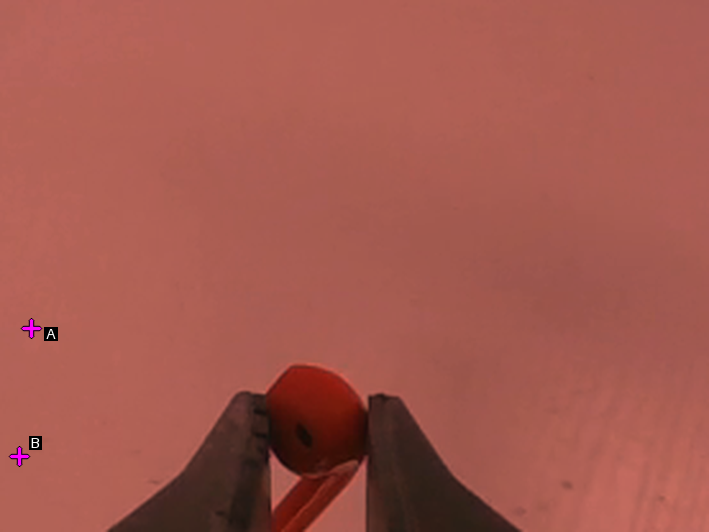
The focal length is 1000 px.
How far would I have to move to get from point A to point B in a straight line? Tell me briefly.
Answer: 4.4 cm or so.
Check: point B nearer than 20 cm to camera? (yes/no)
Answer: no
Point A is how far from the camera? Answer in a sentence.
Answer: It's roughly 34.1 cm from the lens.
